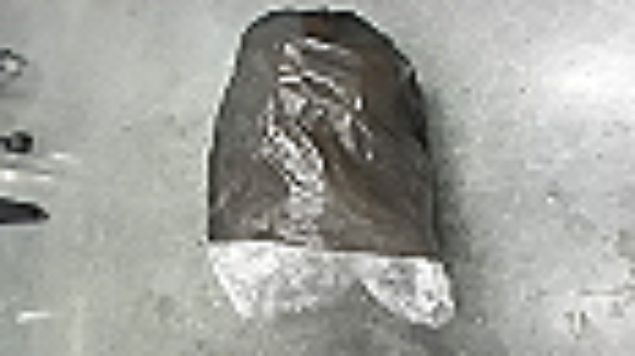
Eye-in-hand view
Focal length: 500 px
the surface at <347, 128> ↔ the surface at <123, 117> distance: 0.85m
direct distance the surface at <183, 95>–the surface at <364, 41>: 0.60m
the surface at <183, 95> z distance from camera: 1.05m
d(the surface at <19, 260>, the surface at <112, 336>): 0.57m
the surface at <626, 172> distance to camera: 0.48m
